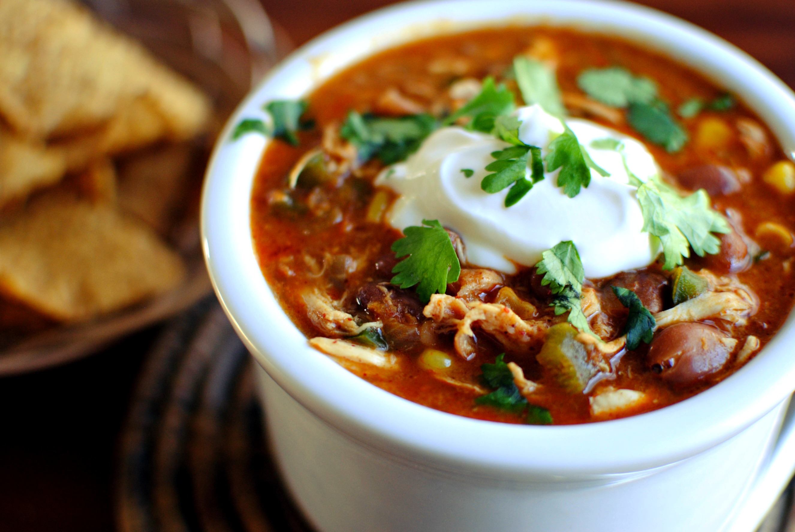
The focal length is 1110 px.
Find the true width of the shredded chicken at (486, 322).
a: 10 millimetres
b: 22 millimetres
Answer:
a
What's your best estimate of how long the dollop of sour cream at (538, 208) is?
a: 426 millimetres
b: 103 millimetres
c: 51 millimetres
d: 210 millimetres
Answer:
c
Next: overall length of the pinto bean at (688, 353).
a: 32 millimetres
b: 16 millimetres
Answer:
b
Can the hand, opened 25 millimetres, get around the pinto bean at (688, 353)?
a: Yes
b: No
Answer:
a
